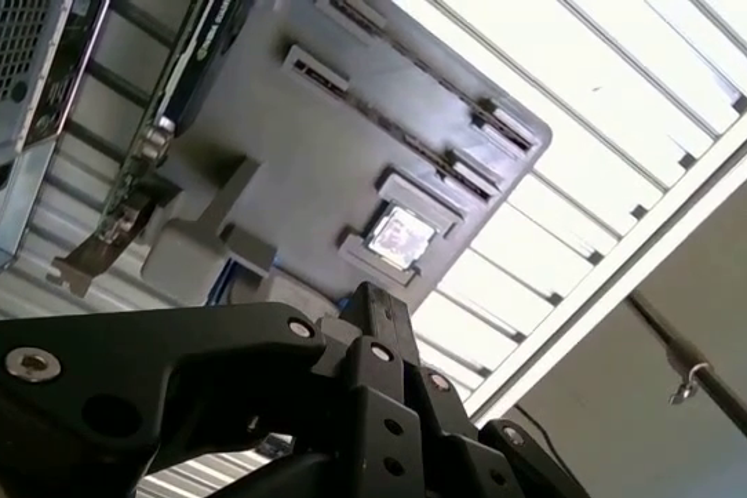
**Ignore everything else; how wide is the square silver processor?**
3.6 centimeters.

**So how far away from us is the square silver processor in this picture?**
35.1 centimeters.

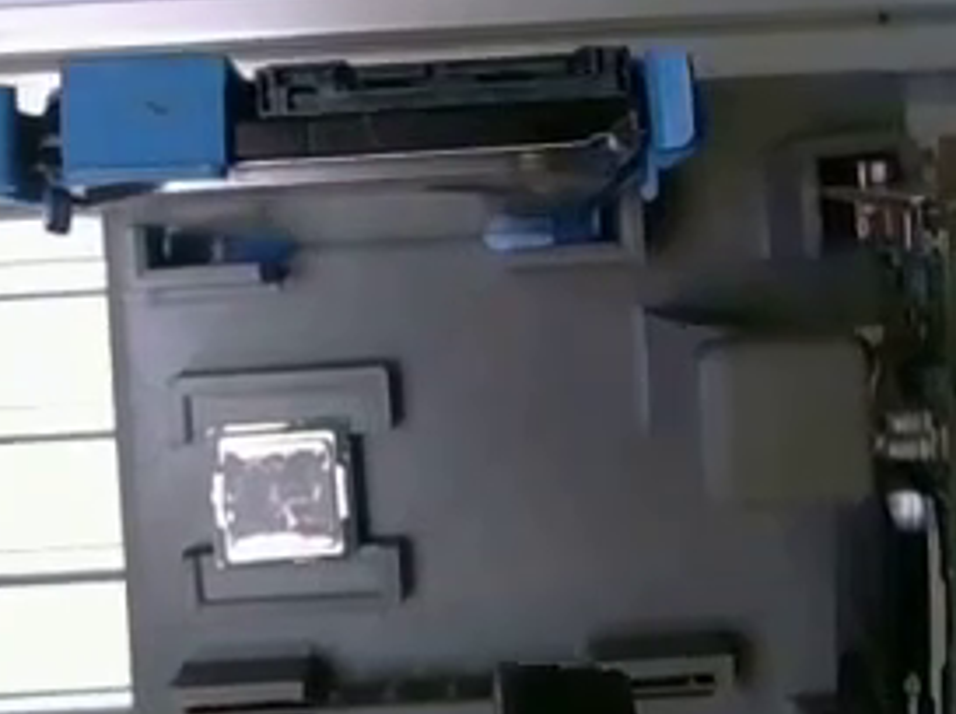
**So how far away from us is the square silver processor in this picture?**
35.8 centimeters.

